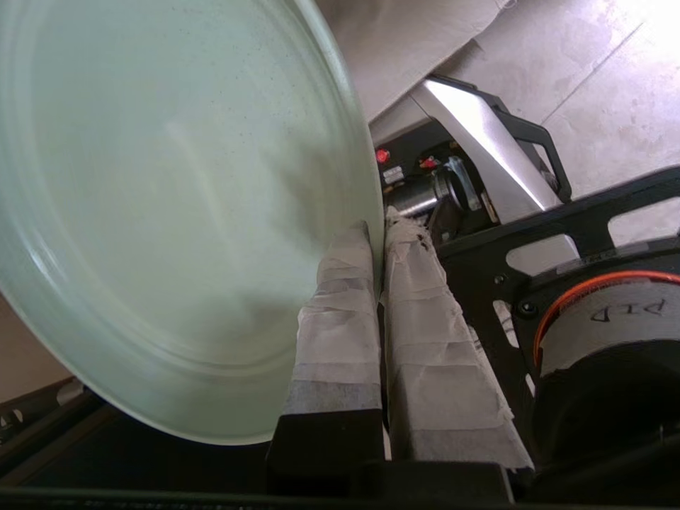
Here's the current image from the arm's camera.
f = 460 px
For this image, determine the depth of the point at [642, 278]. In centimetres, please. 20.4 centimetres.
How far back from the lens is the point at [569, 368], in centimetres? 17.8 centimetres.
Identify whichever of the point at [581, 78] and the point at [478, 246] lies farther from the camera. The point at [581, 78].
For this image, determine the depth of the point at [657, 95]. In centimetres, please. 92.6 centimetres.
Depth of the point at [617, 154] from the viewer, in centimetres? 99.5 centimetres.
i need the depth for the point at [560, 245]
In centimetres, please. 23.7 centimetres.
